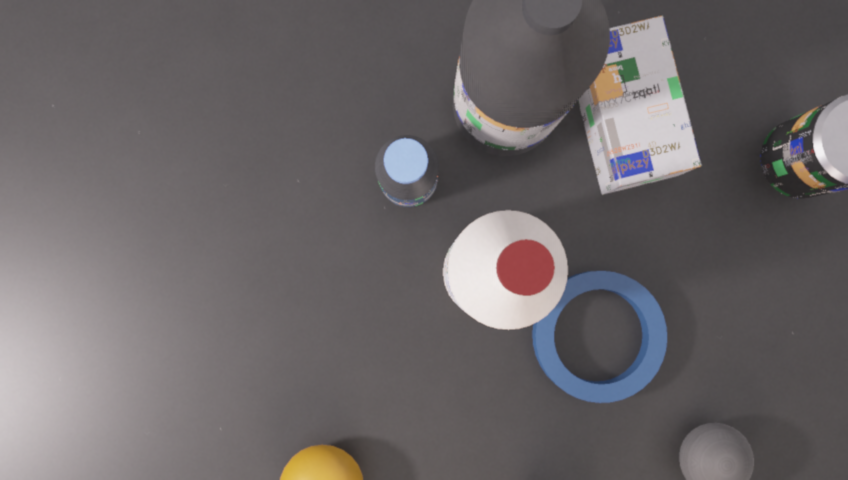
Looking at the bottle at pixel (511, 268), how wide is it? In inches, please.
2.9 inches.
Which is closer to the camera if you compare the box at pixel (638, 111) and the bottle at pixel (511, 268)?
The bottle.
